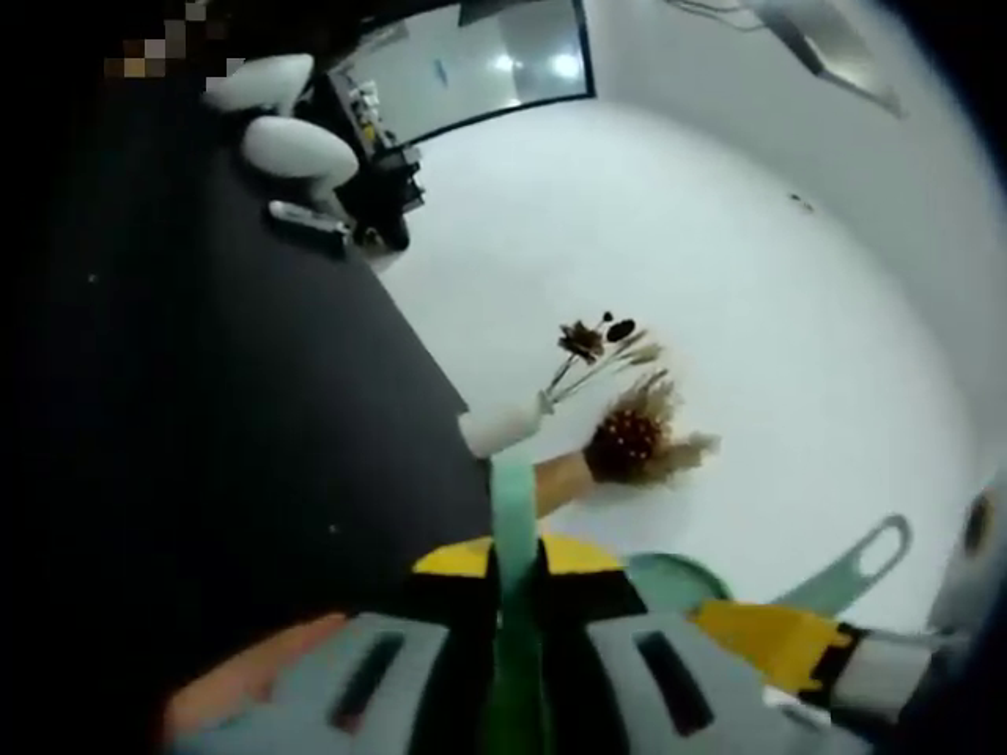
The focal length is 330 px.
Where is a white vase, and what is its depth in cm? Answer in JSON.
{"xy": [491, 428], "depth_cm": 47.0}
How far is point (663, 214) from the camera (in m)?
0.901
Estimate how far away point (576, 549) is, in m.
0.087
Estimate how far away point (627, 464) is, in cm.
43.2
